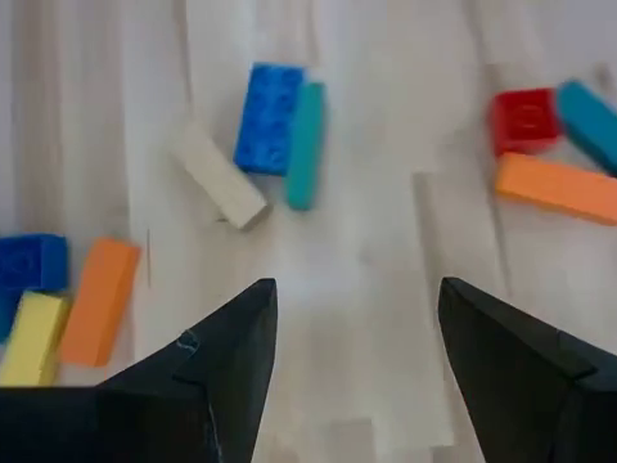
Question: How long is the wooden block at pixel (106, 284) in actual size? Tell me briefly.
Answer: It comes to about 70 mm.

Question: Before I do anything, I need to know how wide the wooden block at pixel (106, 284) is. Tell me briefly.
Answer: Approximately 27 mm.

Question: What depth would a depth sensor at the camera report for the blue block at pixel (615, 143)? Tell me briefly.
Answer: Somewhere near 235 mm.

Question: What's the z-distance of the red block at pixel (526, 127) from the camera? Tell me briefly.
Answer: About 231 mm from the camera.

